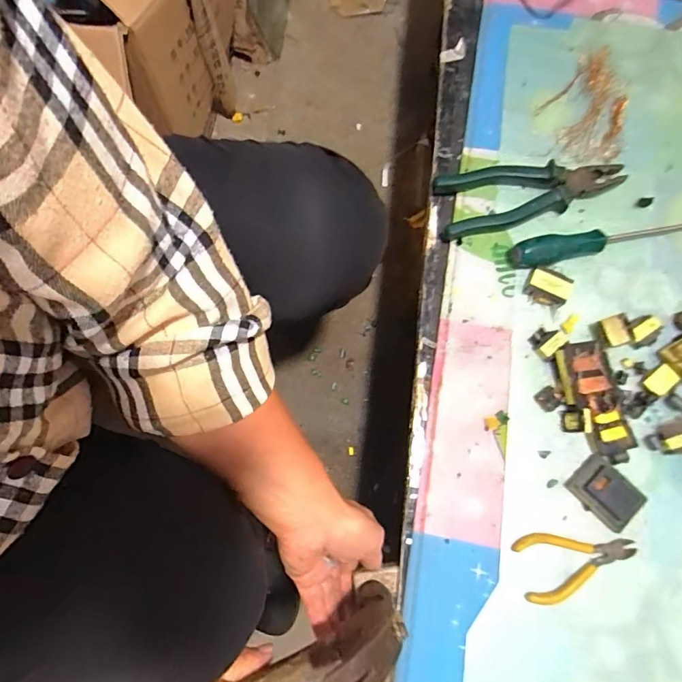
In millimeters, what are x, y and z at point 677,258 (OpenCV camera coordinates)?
(355, -86, 467)

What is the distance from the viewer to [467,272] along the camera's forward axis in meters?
0.469

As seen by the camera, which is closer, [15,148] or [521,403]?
[15,148]

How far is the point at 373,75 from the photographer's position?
894 mm

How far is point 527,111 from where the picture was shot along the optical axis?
50.8cm

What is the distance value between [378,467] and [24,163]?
2.014 feet

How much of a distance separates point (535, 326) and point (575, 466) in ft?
0.453

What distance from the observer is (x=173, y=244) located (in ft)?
0.827

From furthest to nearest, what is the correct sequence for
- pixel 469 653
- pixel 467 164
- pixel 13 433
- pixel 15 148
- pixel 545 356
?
pixel 467 164 > pixel 545 356 > pixel 469 653 > pixel 13 433 > pixel 15 148

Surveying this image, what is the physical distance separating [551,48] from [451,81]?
0.126 meters

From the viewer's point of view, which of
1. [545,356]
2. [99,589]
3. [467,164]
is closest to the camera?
[99,589]

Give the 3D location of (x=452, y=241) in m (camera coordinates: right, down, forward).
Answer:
(0.120, -0.107, 0.475)

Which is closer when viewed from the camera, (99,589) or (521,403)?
(99,589)

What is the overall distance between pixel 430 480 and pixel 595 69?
511 mm

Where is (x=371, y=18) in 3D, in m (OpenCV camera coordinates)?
(0.065, -0.679, 0.932)

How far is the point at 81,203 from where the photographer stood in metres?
0.186

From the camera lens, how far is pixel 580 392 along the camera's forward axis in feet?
1.353

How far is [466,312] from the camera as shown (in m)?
0.455

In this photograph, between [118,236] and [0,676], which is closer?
[118,236]

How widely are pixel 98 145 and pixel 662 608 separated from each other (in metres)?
0.533

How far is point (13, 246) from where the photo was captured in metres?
0.176

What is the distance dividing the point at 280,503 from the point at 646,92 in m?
0.602

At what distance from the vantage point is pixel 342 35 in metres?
0.927
